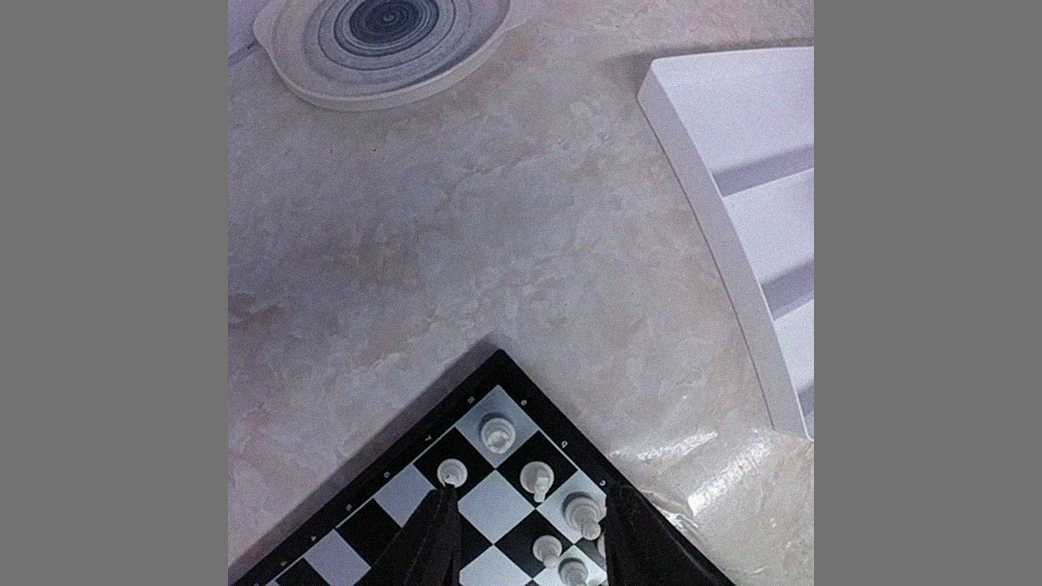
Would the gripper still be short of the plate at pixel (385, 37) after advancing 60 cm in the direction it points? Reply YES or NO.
NO.

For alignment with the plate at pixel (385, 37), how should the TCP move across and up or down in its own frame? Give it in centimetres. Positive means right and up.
(-10.3, 13.9)

